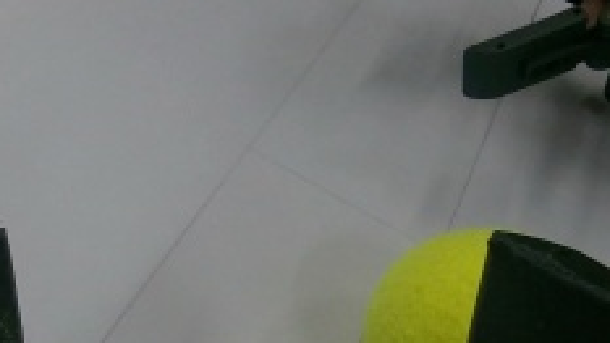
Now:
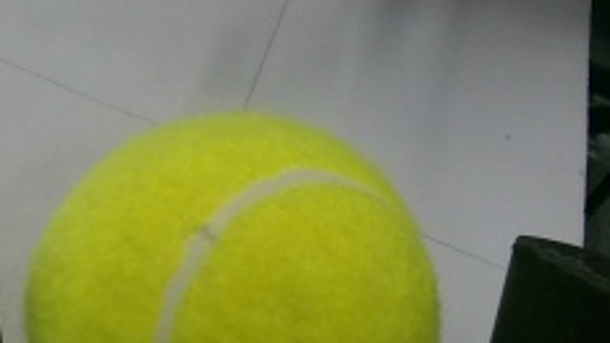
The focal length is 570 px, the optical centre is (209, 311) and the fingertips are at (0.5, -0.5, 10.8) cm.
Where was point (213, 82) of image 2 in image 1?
[428, 209]
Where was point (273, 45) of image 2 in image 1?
[467, 190]
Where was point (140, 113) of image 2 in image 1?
[384, 222]
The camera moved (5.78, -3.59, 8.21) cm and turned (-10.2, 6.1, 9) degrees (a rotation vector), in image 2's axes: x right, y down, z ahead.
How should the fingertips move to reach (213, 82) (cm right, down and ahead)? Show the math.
Same point in image 1: (428, 209)
Lens distortion: small
Without the rotation = (428, 209) rotated by (10.2, -6.1, -9) degrees = (344, 76)
Disparity in x = 344 - 213 = 131 px
Pixels from centre = 344 - 209 = 135 px
Depth = (focal length × move right - pixels from centre × move ahead) / disparity = (570 × 5.78 - 135 × 8.21) / 131 = (3294.6 - 1108.35) / 131 = 2186.25 / 131 = 16.7 cm
Right of the camera = (x - centre x) × depth / focal length = (213 - 209) × 16.7 / 570 = 0.1 cm
Down from the camera = (y - centre y) × depth / focal length = (82 - 311) × 16.7 / 570 = -6.7 cm
Offset = (right, down, depth) - fingertips = (0.1, -6.7, 16.7) - (0.5, -0.5, 10.8) = (-0.4, -6.2, 5.9) cm
Between the fingers? no
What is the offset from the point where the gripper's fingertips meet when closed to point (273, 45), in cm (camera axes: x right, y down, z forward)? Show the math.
Same point in image 1: (467, 190)
Lens distortion: small
Without the rotation = (467, 190) rotated by (10.2, -6.1, -9) degrees = (380, 50)
Disparity in x = 380 - 273 = 107 px
Pixels from centre = 380 - 209 = 171 px
Depth = (focal length × move right - pixels from centre × move ahead) / disparity = (570 × 5.78 - 171 × 8.21) / 107 = (3294.6 - 1403.91) / 107 = 1890.69 / 107 = 17.7 cm
Right of the camera = (x - centre x) × depth / focal length = (273 - 209) × 17.7 / 570 = 2.0 cm
Down from the camera = (y - centre y) × depth / focal length = (45 - 311) × 17.7 / 570 = -8.3 cm
Offset = (right, down, depth) - fingertips = (2.0, -8.3, 17.7) - (0.5, -0.5, 10.8) = (1.5, -7.8, 6.9) cm
Between the fingers? no
